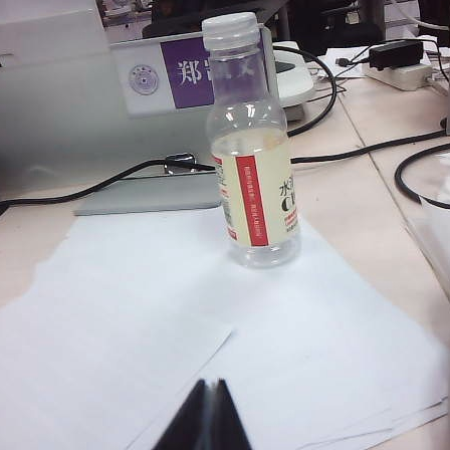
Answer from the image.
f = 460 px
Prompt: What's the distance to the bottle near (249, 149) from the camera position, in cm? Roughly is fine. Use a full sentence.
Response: The estimated depth of the bottle near (249, 149) from the camera is 35 cm.

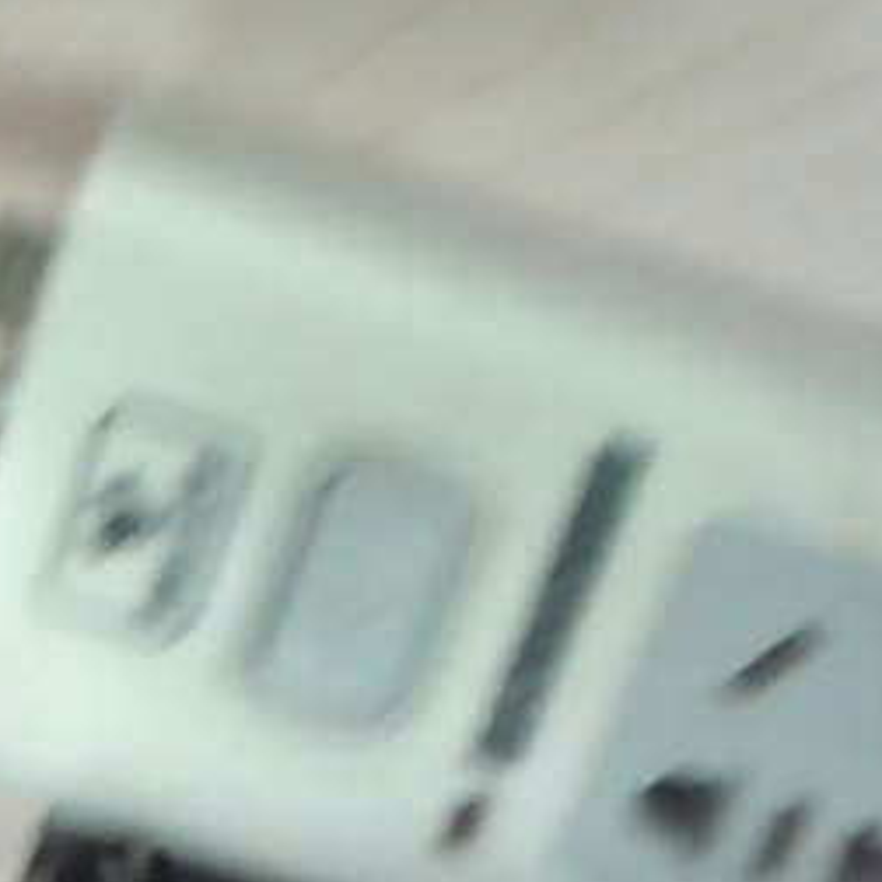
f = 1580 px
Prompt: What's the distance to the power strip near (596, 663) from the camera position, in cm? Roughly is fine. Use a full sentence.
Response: The estimated depth of the power strip near (596, 663) from the camera is 13 cm.

